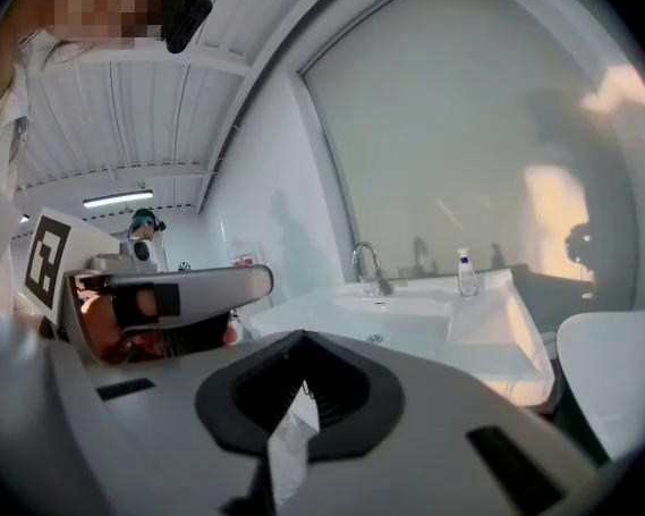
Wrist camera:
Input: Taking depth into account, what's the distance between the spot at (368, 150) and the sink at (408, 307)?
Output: 32.8 inches
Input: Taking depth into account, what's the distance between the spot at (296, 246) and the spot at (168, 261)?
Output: 140.8 inches
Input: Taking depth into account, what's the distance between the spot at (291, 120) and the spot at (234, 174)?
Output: 47.2 inches
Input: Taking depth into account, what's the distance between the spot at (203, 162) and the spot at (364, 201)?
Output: 108.2 inches
